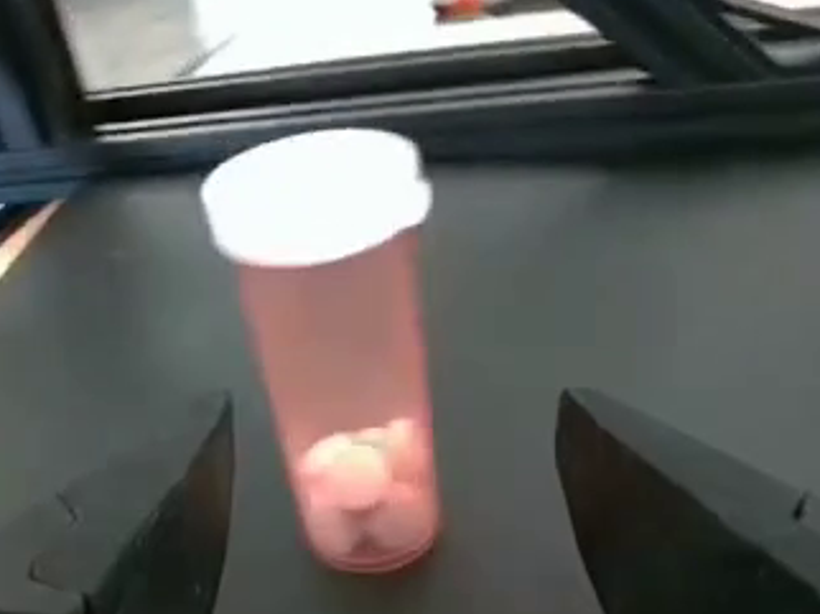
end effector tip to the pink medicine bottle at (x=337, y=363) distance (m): 0.01
